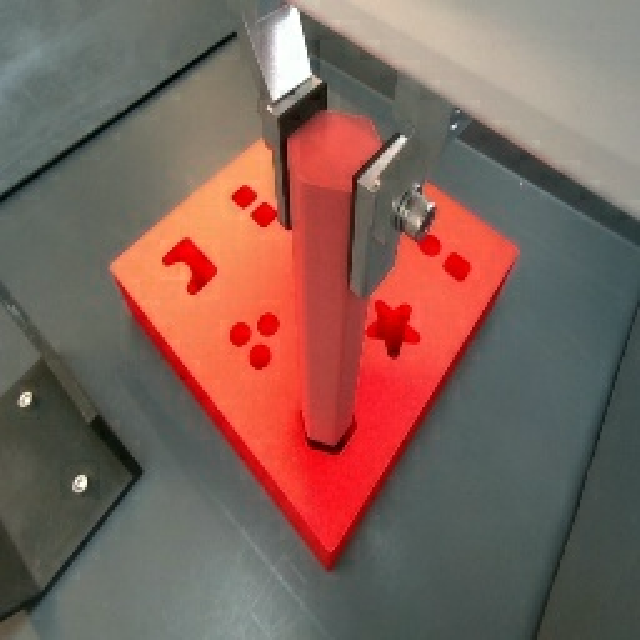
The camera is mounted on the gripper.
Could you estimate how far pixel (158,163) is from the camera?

42.7 cm

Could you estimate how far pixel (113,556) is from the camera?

25.6 cm

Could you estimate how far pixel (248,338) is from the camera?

28.3 cm

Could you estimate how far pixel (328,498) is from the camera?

22.5 cm

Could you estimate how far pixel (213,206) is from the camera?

32.6 cm

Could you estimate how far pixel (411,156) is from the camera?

10.9 cm

